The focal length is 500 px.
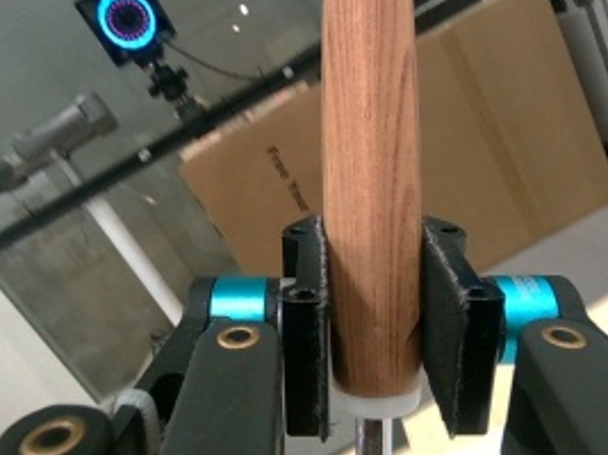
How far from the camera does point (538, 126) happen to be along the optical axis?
176.5 cm

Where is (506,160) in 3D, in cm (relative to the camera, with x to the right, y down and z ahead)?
(73.7, -24.4, 177.9)

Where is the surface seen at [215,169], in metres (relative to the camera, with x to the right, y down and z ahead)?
(-0.308, -0.202, 1.747)

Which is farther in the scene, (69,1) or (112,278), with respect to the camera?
(112,278)

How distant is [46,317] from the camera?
103.12 inches

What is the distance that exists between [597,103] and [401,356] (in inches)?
87.45

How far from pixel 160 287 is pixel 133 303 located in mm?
633

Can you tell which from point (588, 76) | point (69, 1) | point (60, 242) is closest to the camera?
point (588, 76)

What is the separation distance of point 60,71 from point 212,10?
77.2 centimetres

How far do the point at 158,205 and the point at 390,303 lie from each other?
257.6 centimetres

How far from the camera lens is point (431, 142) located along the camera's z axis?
1.744m

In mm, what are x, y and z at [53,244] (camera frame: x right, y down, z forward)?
(-1271, 88, 2545)

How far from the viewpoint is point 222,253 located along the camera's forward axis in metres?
2.692

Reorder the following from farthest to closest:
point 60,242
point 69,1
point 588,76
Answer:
point 60,242
point 69,1
point 588,76

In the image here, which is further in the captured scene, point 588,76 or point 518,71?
point 588,76

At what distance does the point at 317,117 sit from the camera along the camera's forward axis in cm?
173.0

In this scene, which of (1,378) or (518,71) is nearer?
(518,71)

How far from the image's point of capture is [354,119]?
0.082 m

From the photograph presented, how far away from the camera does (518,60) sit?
1711 mm

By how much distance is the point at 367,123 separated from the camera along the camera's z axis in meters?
0.082

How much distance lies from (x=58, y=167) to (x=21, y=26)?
2.297 ft

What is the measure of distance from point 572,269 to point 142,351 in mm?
2170

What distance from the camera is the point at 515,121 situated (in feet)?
5.743
